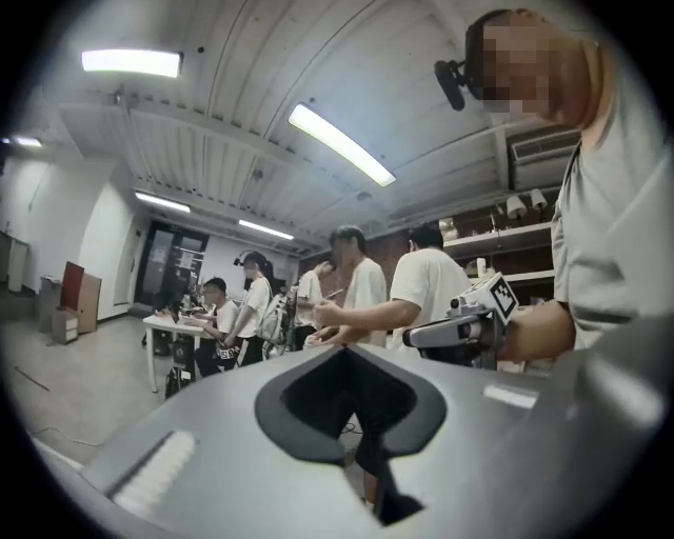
| the spot at pixel (380,216) vs the spot at pixel (207,245) farther | the spot at pixel (207,245) |
| depth diff the spot at pixel (280,266) - the spot at pixel (429,167) | 3.0 meters |
| range the spot at pixel (345,161) to the spot at pixel (429,167) | 1.1 meters |
